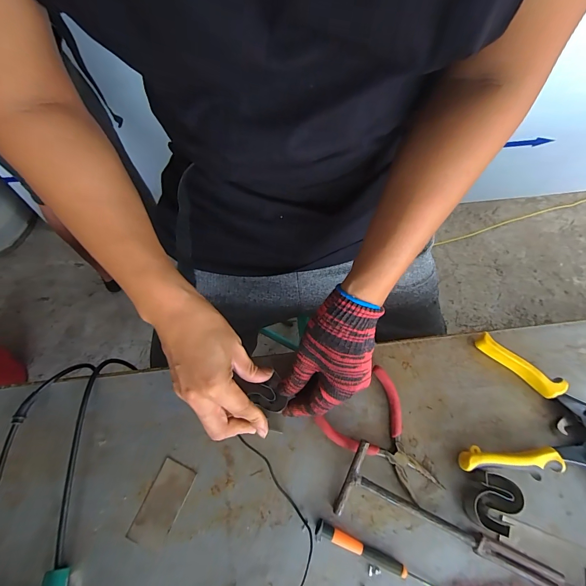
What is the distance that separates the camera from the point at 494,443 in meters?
0.377

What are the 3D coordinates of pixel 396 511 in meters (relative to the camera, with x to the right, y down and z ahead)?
(0.111, 0.234, 0.348)

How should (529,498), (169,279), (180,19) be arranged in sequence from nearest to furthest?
(180,19), (169,279), (529,498)

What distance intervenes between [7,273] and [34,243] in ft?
0.515

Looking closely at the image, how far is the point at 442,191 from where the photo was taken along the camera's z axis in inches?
11.79

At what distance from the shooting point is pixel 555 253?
135.5 cm

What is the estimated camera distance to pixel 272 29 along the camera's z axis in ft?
0.692

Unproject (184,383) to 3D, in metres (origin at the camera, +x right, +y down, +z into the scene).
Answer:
(-0.102, 0.085, 0.305)

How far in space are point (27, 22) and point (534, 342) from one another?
597 millimetres

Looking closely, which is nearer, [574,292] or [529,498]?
[529,498]

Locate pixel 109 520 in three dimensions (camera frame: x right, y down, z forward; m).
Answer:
(-0.194, 0.242, 0.345)

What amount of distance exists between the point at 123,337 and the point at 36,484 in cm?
91.3

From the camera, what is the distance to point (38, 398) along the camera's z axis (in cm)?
38.6

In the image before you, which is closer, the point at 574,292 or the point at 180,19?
the point at 180,19

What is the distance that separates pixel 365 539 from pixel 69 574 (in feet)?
0.986

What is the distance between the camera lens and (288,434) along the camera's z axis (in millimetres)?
378

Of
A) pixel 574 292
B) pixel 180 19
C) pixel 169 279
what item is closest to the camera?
pixel 180 19

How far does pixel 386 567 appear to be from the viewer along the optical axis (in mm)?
326

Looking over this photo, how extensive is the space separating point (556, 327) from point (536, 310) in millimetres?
1000

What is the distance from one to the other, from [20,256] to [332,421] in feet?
5.102

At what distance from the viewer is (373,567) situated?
0.330m

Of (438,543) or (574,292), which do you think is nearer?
(438,543)

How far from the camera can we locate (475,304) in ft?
4.125
